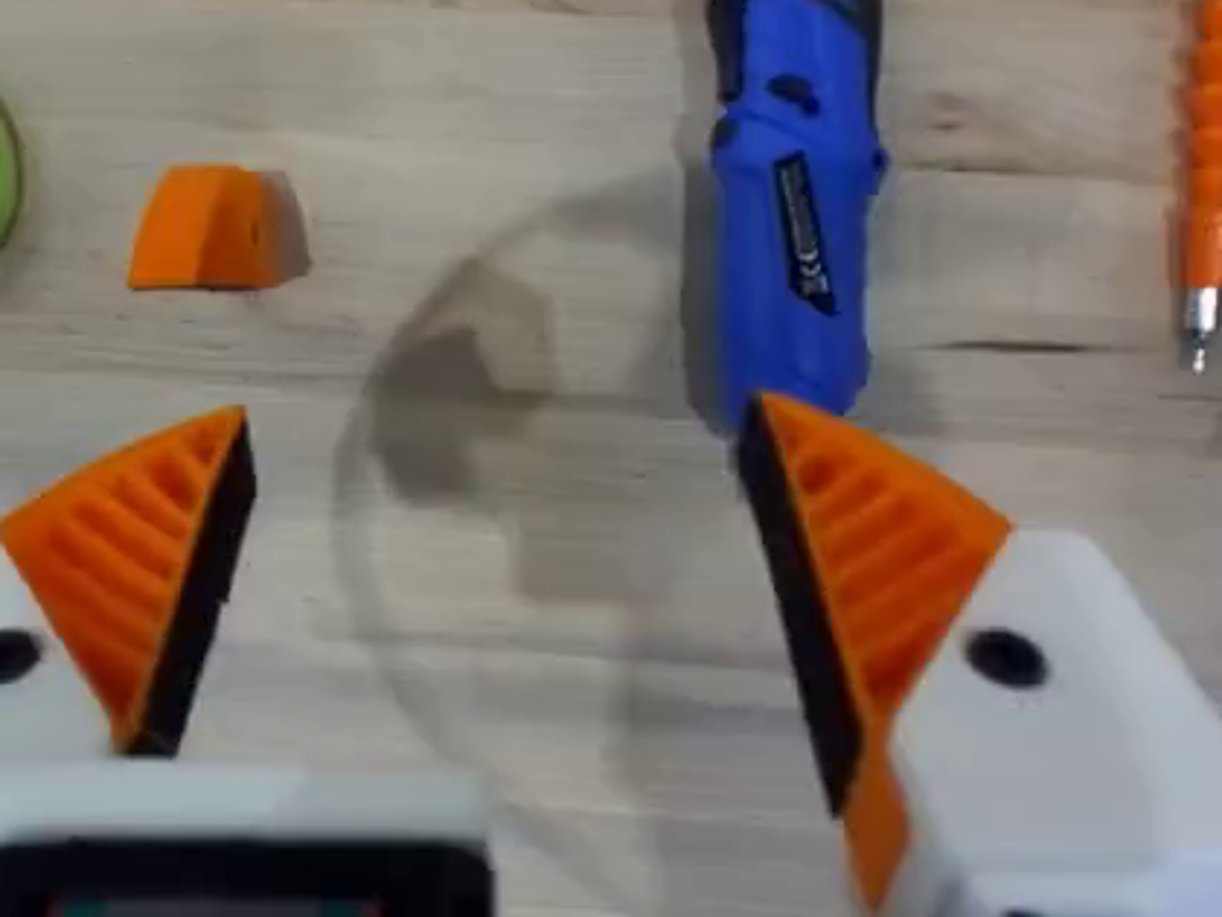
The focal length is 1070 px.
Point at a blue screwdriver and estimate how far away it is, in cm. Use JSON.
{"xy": [798, 147], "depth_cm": 32.9}
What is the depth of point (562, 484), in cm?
38.1
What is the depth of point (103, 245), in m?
0.384
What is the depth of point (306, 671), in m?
0.391
